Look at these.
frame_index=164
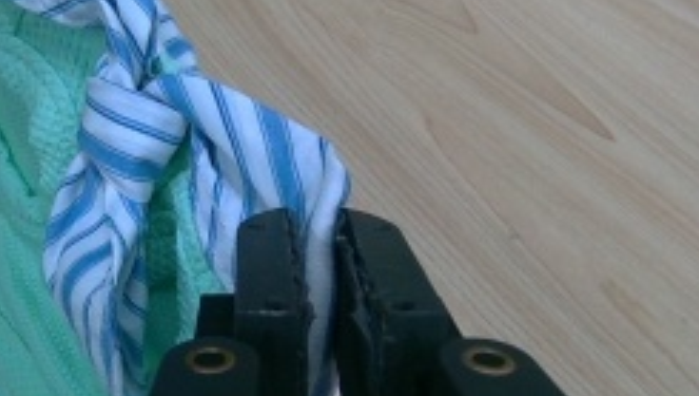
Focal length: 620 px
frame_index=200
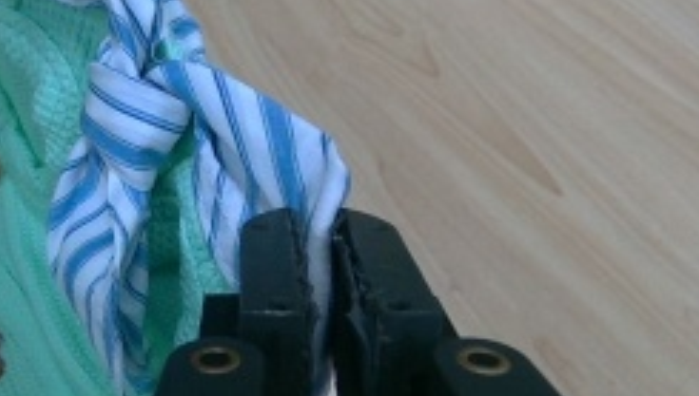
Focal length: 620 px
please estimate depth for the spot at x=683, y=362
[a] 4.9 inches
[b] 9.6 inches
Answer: [b] 9.6 inches
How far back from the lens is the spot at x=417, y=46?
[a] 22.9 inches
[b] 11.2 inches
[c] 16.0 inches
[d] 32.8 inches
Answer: [b] 11.2 inches
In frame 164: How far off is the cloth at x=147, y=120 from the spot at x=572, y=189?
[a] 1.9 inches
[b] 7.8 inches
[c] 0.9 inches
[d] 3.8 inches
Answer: [b] 7.8 inches
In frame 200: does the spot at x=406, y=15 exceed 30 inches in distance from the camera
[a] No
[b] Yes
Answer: [a] No
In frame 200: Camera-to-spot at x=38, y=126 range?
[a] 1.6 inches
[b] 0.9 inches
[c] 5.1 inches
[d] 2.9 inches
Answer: [c] 5.1 inches
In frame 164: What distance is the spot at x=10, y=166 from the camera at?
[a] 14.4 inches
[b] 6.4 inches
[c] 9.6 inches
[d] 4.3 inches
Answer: [b] 6.4 inches
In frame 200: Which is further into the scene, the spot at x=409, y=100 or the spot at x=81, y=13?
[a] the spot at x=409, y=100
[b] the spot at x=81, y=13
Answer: [a] the spot at x=409, y=100
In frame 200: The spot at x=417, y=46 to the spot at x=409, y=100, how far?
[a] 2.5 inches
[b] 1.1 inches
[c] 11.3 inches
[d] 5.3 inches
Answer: [b] 1.1 inches
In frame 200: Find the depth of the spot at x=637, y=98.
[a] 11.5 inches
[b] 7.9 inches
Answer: [a] 11.5 inches
